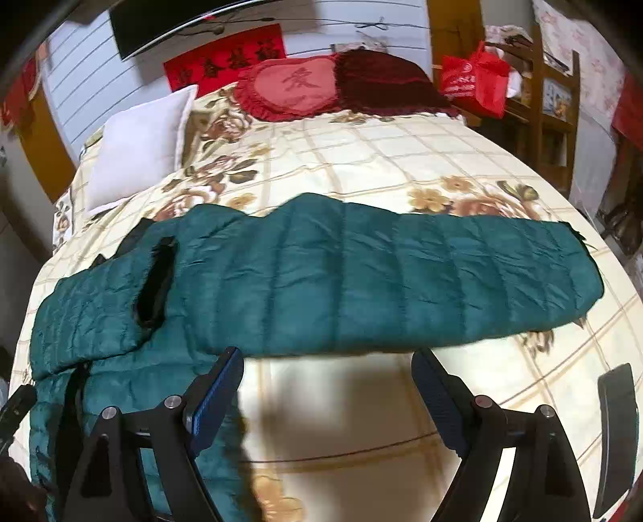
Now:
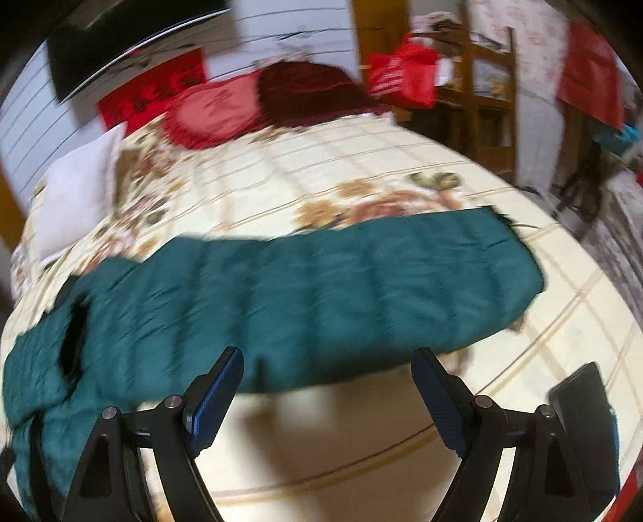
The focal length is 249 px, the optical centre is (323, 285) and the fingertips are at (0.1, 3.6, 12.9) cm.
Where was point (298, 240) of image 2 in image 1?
[427, 219]
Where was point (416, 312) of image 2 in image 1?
[523, 294]
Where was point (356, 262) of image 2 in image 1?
[476, 247]
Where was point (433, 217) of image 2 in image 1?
[527, 222]
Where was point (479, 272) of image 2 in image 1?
[561, 273]
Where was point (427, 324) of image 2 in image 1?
[530, 305]
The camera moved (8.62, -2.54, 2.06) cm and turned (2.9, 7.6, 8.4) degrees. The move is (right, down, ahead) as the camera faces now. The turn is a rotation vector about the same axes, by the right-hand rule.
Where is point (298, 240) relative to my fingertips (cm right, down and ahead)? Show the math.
Match in image 1: (427, 219)
Lens distortion: too large to triangulate
Depth ≈ 23.6 cm
Right of the camera = (x − centre x) × depth / focal length = (298 − 323) × 23.6 / 249 = -2.4 cm
Down from the camera = (y − centre y) × depth / focal length = (240 − 285) × 23.6 / 249 = -4.3 cm
From the fingertips = (right, down, depth) − fingertips = (-2.4, -4.3, 23.6) − (0.1, 3.6, 12.9) = (-2.5, -7.9, 10.7) cm
Between the fingers? no
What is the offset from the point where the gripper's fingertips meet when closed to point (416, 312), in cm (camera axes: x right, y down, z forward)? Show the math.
Match in image 1: (523, 294)
Lens distortion: too large to triangulate
Depth ≈ 16.4 cm
Right of the camera ≈ 6.4 cm
Down from the camera ≈ 1.9 cm
From the fingertips = (right, down, depth) − fingertips = (6.4, 1.9, 16.4) − (0.1, 3.6, 12.9) = (6.3, -1.7, 3.5) cm
Between the fingers? no
